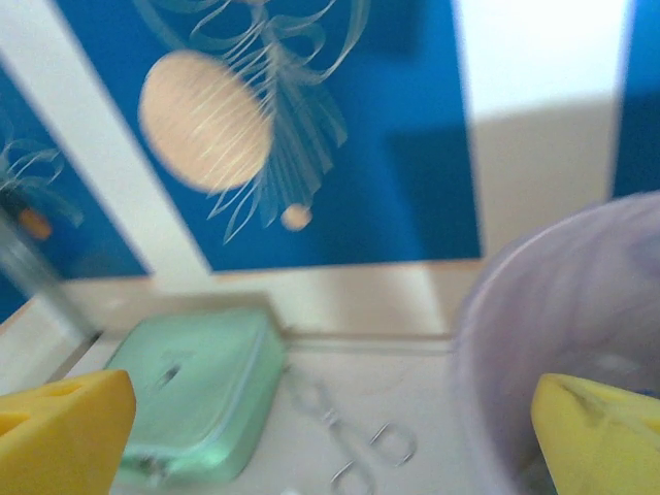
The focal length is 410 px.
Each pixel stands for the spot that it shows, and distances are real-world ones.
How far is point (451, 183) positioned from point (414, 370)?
0.849ft

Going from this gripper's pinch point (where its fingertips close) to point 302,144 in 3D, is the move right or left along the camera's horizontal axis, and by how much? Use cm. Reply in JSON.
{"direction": "left", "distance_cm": 3.0}

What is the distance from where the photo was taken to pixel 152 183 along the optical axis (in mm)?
567

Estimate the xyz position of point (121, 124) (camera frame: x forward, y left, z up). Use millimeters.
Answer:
(518, 267, 159)

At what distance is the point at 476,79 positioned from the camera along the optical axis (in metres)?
0.371

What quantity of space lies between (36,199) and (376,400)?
62.7cm

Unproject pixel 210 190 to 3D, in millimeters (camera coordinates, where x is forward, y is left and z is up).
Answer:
(547, 158, 77)

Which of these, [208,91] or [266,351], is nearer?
[208,91]

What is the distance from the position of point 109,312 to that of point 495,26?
32.59 inches

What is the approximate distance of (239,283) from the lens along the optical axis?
65.0 cm

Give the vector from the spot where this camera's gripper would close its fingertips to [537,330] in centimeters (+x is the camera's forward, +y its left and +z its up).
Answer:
(15.8, -13.0, -1.8)

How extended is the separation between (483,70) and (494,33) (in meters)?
0.031

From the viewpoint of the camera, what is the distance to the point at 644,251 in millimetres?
252

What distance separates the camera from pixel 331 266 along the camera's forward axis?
57.2 cm

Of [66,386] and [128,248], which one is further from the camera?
[128,248]

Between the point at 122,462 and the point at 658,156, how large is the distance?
66.6 cm

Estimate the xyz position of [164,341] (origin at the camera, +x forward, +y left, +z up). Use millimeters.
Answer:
(610, 247, -143)

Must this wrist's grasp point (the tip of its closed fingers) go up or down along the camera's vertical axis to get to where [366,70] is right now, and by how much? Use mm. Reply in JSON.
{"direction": "up", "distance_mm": 206}

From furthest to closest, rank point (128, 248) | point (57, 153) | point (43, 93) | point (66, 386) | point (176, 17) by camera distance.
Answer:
point (128, 248)
point (57, 153)
point (43, 93)
point (176, 17)
point (66, 386)

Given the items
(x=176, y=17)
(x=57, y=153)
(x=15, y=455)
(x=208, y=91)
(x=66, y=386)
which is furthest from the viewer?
(x=57, y=153)

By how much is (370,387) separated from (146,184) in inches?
16.55

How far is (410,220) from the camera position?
488 millimetres

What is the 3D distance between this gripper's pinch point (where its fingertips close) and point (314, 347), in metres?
0.557

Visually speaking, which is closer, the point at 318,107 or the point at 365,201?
the point at 318,107

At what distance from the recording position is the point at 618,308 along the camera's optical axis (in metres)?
0.271

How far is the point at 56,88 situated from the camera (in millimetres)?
511

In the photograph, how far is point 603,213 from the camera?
245mm
